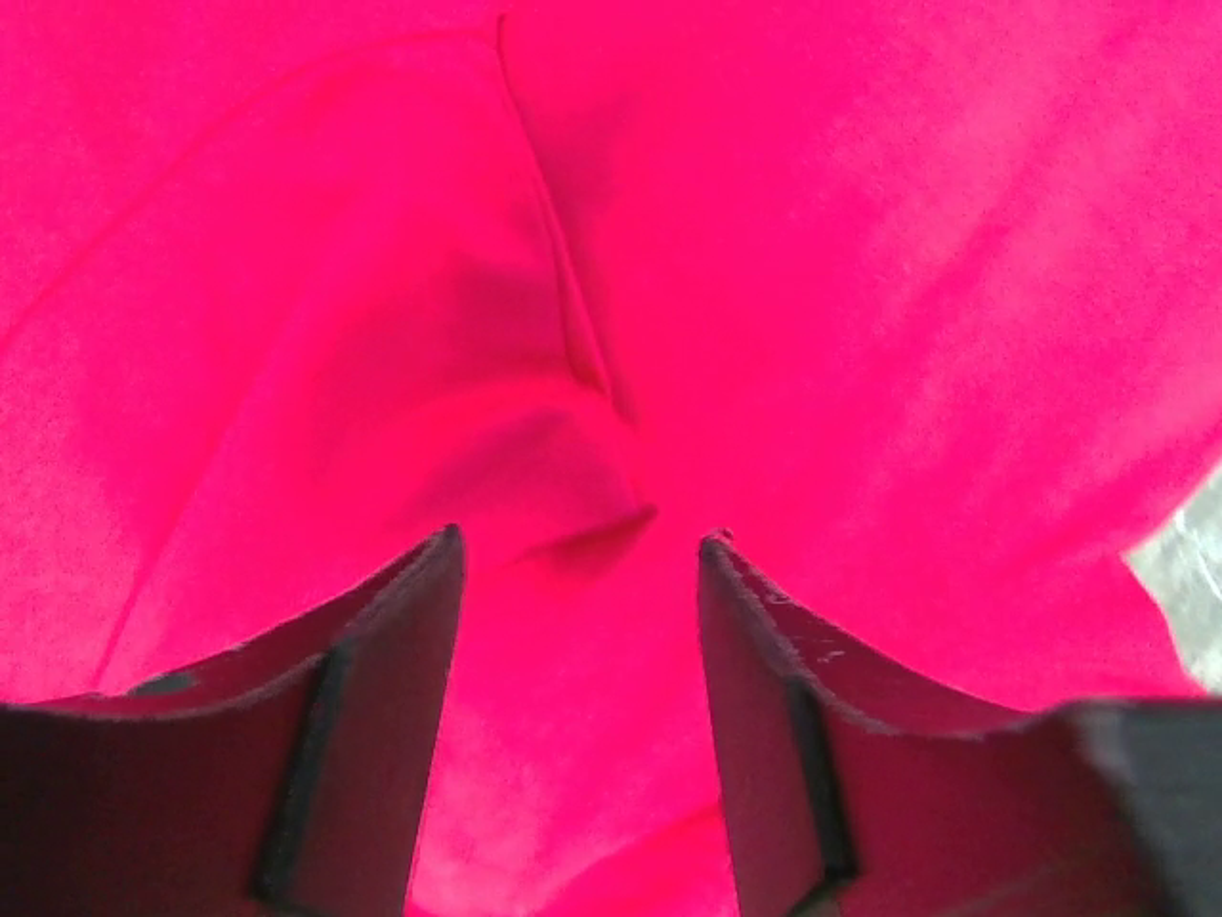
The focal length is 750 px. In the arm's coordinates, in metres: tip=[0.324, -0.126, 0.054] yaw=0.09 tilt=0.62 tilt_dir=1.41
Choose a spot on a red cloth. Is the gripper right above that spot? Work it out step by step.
Red cloth: pixel (596, 285)
Spot straight below the gripper: (557, 485)
Gap right in the picture ≈ 0.010 m
Gap up in the picture ≈ 0.049 m
Picture right, in the arm's axes = (cos(yaw), sin(yaw)) = (cos(0.09), sin(0.09)) = (0.996, 0.090)
Picture up, in the arm's axes = (-sin(yaw), cos(yaw)) = (-0.090, 0.996)
Move = gap right * picture right + gap up * picture up = 0.010 * (0.996, 0.090) + 0.049 * (-0.090, 0.996) = (0.006, 0.050) m
Target = tip + move = (0.324, -0.126) + (0.006, 0.050) = (0.330, -0.076) m
Length of the move = sqrt(0.006^2 + 0.050^2) = 0.050 m
Lined up (within 0.02 m)? 0.050 >= 0.02, so no
